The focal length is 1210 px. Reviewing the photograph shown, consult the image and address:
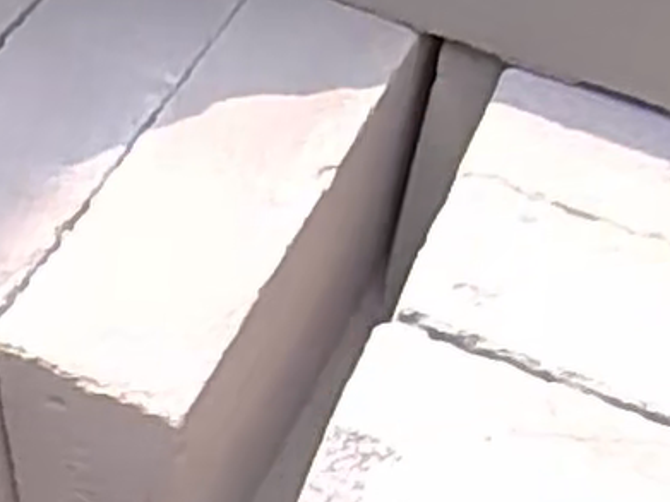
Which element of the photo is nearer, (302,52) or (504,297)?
(504,297)

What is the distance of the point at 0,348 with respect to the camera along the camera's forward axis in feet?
1.303

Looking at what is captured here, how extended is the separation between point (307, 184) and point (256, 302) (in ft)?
0.200

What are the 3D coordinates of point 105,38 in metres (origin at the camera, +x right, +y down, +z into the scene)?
(-0.095, -0.088, 0.496)

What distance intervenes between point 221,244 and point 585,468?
0.145m

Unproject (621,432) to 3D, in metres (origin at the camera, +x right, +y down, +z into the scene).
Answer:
(0.093, 0.059, 0.402)

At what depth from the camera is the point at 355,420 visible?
1.288 ft

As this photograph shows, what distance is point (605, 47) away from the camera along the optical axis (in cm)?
48.9

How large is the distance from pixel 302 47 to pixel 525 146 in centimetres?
10.0

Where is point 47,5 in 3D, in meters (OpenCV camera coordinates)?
(-0.121, -0.103, 0.504)

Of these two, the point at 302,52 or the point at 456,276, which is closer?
the point at 456,276

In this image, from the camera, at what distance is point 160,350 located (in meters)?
0.397

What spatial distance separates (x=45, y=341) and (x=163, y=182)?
8.4 cm

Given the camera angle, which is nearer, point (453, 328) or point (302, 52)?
point (453, 328)

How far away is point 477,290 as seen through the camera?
1.425 ft

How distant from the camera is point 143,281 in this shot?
41.6cm

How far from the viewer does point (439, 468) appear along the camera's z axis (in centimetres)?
38.5

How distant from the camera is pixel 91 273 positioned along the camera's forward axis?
0.417m

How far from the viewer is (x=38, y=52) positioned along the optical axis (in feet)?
1.598

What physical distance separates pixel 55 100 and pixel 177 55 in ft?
0.180

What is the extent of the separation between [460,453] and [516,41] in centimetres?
19.0
